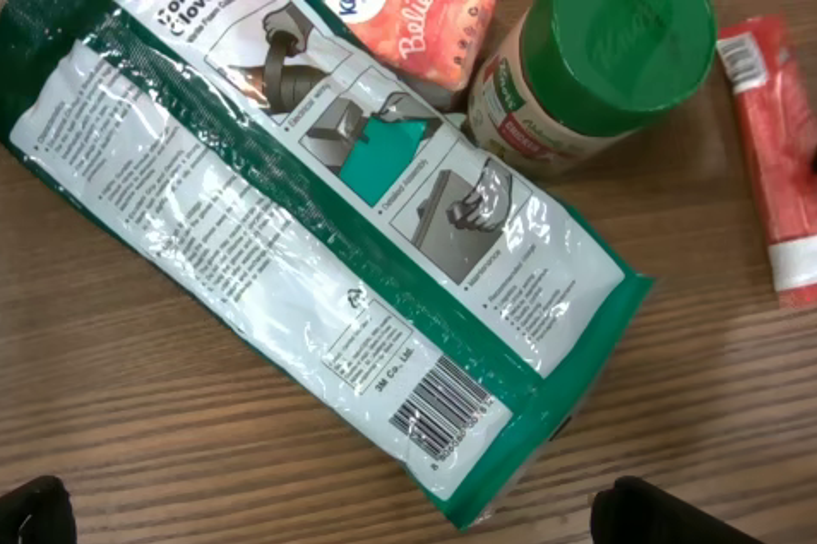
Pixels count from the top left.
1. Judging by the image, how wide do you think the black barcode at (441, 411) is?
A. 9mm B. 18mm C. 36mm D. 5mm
C. 36mm
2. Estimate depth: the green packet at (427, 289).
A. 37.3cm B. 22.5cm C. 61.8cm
B. 22.5cm
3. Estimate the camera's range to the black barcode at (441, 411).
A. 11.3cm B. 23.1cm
B. 23.1cm
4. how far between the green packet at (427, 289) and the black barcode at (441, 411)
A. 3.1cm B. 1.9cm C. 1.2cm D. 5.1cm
D. 5.1cm
